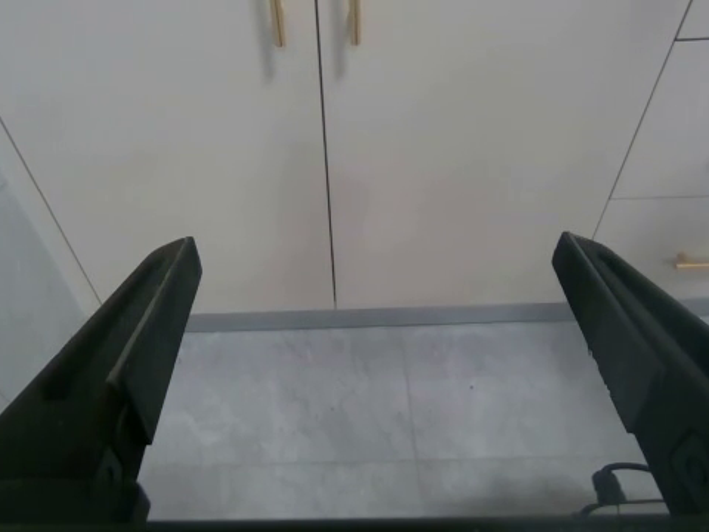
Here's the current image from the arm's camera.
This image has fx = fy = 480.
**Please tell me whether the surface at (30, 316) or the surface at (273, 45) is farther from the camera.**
surface at (30, 316)

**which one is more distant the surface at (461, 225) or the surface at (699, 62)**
surface at (461, 225)

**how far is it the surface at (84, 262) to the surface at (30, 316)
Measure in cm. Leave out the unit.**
11.8

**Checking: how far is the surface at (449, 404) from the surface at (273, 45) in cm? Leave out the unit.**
66.1

